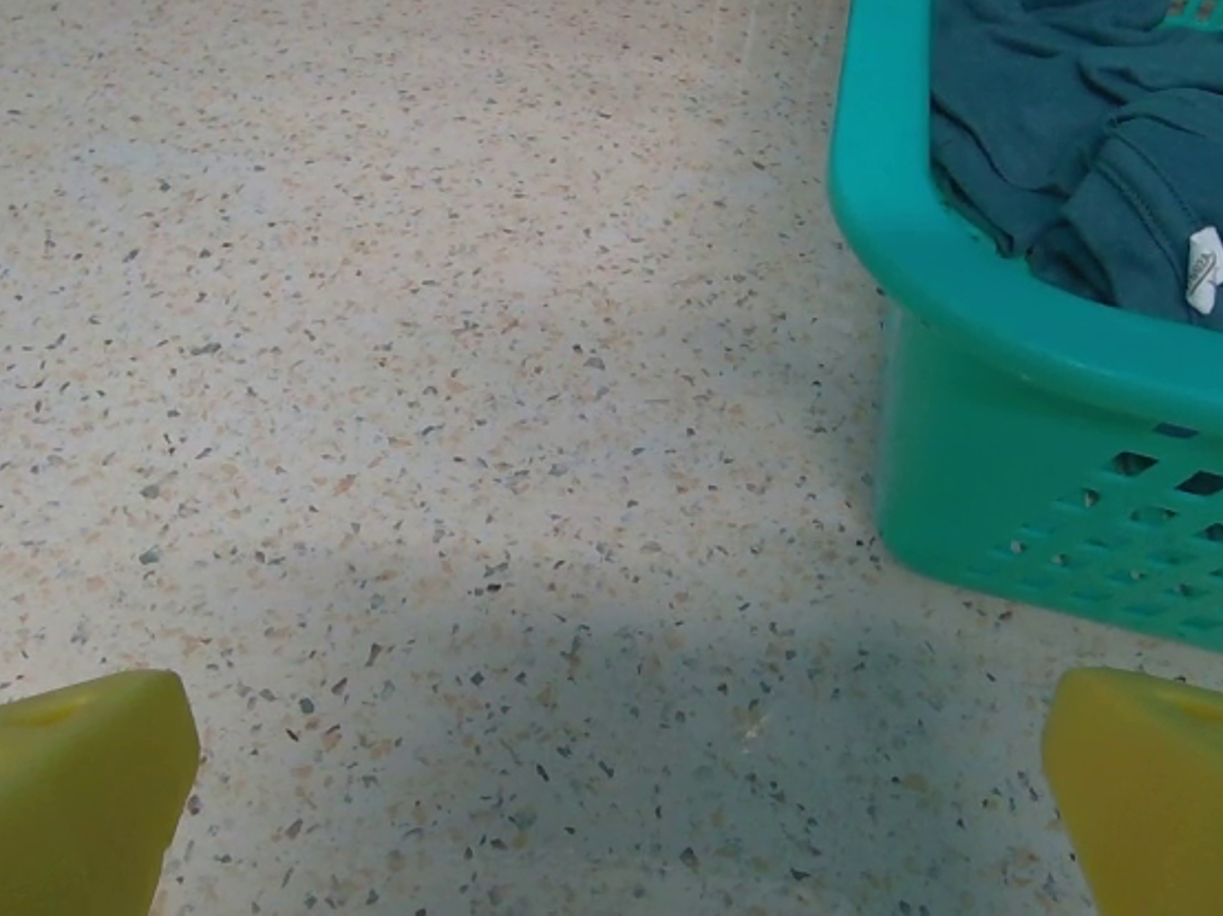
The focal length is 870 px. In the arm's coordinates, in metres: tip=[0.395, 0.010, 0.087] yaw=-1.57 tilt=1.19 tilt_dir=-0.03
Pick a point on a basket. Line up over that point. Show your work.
Basket: at (1093, 462)
Where the gripper would land: (583, 885)
Offset right in the image ≈ 0.073 m
Offset up in the image ≈ 0.043 m
Image right, in the arm's axes = (cos(yaw), sin(yaw)) = (cos(-1.57), sin(-1.57)) = (0.001, -1.000)
Image up, in the arm's axes = (-sin(yaw), cos(yaw)) = (1.000, 0.001)
Move = offset right * image right + offset up * image up = 0.073 * (0.001, -1.000) + 0.043 * (1.000, 0.001) = (0.043, -0.073) m
Goal = tip + move = (0.395, 0.010) + (0.043, -0.073) = (0.438, -0.063) m
Length of the move = sqrt(0.043^2 + (-0.073)^2) = 0.085 m
Lined up to begin with (within 0.02 m)? 0.085 >= 0.02, so no
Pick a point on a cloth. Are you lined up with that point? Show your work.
Cloth: at (1102, 133)
Where the gripper would land: (583, 885)
Offset right in the image ≈ 0.151 m
Offset up in the image ≈ 0.194 m
Image right, in the arm's axes = (cos(yaw), sin(yaw)) = (cos(-1.57), sin(-1.57)) = (0.001, -1.000)
Image up, in the arm's axes = (-sin(yaw), cos(yaw)) = (1.000, 0.001)
Move = offset right * image right + offset up * image up = 0.151 * (0.001, -1.000) + 0.194 * (1.000, 0.001) = (0.194, -0.151) m
Goal = tip + move = (0.395, 0.010) + (0.194, -0.151) = (0.589, -0.141) m
Length of the move = sqrt(0.194^2 + (-0.151)^2) = 0.246 m
Lined up (within 0.02 m)? 0.246 >= 0.02, so no
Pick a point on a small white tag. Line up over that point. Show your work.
Small white tag: at (1210, 270)
Where the gripper would land: (583, 885)
Offset right in the image ≈ 0.153 m
Offset up in the image ≈ 0.129 m
Image right, in the arm's axes = (cos(yaw), sin(yaw)) = (cos(-1.57), sin(-1.57)) = (0.001, -1.000)
Image up, in the arm's axes = (-sin(yaw), cos(yaw)) = (1.000, 0.001)
Move = offset right * image right + offset up * image up = 0.153 * (0.001, -1.000) + 0.129 * (1.000, 0.001) = (0.129, -0.153) m
Goal = tip + move = (0.395, 0.010) + (0.129, -0.153) = (0.524, -0.143) m
Length of the move = sqrt(0.129^2 + (-0.153)^2) = 0.200 m
Lined up to begin with (within 0.02 m)? 0.200 >= 0.02, so no
